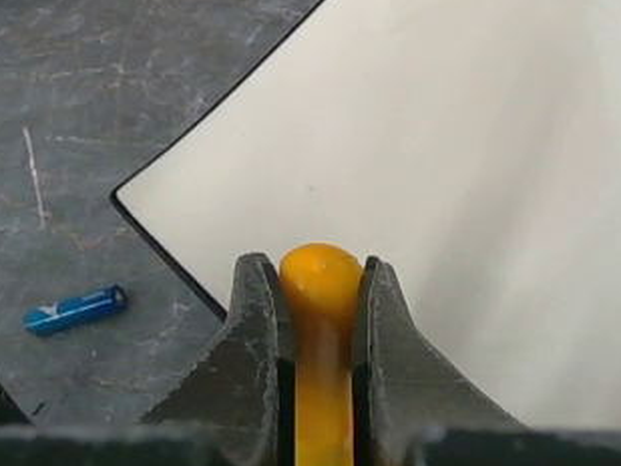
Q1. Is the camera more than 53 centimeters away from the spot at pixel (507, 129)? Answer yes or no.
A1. No

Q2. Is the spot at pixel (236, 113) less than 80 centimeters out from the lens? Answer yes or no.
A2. Yes

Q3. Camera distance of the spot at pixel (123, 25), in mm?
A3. 406 millimeters

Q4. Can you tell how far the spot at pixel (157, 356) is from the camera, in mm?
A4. 300 millimeters

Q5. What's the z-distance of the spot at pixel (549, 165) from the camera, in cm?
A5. 26.2 centimeters

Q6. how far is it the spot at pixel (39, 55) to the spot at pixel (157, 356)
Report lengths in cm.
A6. 20.7 centimeters

